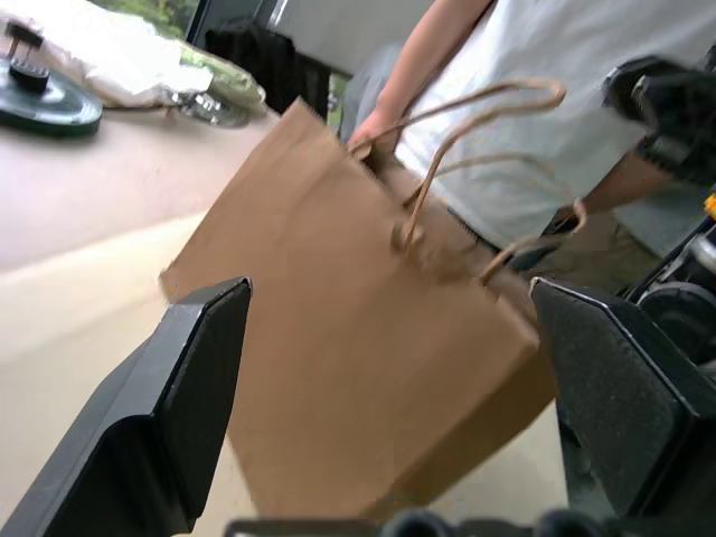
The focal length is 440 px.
How much distance separates the camera from the surface at x=350, y=248?
a) 20.4cm b) 11.9cm
Answer: a
What depth would a depth sensor at the camera report for the surface at x=373, y=279?
a) 9.2cm b) 6.3cm c) 13.4cm d) 19.4cm
Answer: d
Depth reading at the surface at x=566, y=145?
a) 49.0cm b) 76.2cm
Answer: b
What is the distance between the surface at x=373, y=279 and the surface at x=320, y=410, measured point to point?
a) 6.3cm b) 11.0cm
Answer: a
The surface at x=167, y=111 or the surface at x=604, y=356: which one is farther away from the camera?
a) the surface at x=167, y=111 b) the surface at x=604, y=356
Answer: a
How far is the surface at x=355, y=358 from me, looking through this camera?
a) 19.2cm b) 8.8cm
Answer: a
